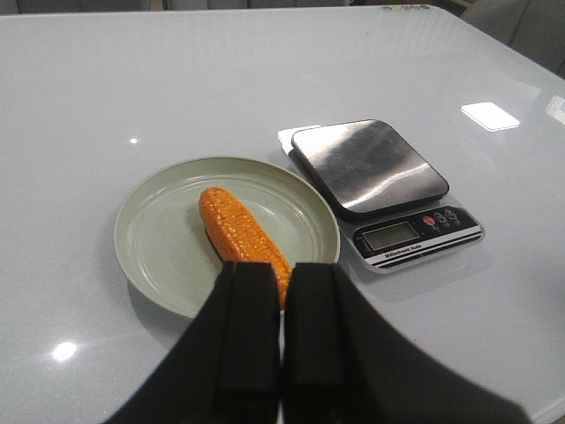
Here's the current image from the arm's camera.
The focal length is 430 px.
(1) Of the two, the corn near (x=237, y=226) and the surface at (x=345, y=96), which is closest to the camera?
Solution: corn near (x=237, y=226)
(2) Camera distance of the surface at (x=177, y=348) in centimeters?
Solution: 7.9
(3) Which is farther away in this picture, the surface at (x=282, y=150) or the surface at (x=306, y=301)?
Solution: surface at (x=282, y=150)
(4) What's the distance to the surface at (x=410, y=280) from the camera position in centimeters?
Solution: 41.0
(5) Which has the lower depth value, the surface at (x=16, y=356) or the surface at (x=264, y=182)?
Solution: surface at (x=16, y=356)
